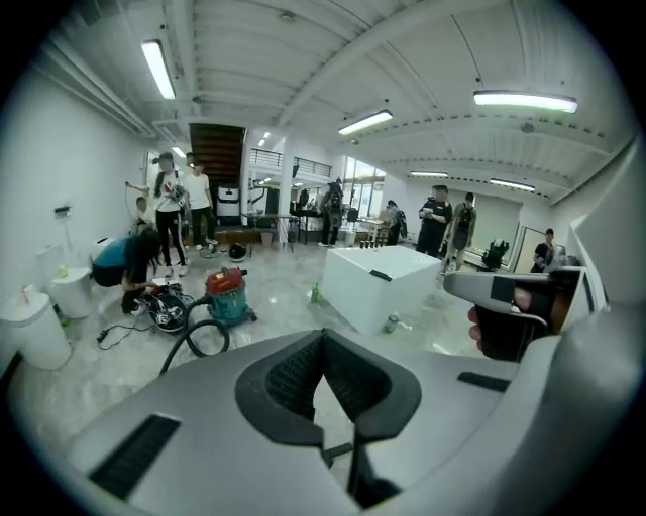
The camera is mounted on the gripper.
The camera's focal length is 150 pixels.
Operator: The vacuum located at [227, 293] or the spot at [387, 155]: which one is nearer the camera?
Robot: the vacuum located at [227, 293]
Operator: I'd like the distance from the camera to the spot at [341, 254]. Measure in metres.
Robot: 1.493 metres
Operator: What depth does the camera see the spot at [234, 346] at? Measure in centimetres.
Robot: 96.3 centimetres
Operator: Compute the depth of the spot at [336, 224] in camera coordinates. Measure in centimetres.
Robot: 368.1 centimetres
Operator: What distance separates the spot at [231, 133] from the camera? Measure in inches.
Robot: 102.4 inches
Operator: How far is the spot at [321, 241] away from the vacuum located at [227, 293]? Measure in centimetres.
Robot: 311.4 centimetres
